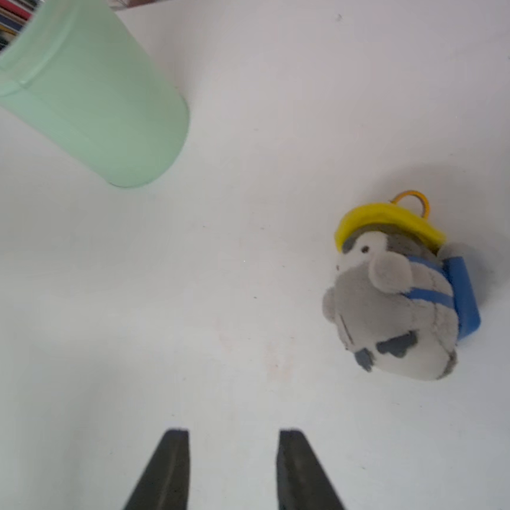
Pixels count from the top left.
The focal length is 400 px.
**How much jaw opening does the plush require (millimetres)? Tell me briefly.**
Somewhere near 76 millimetres.

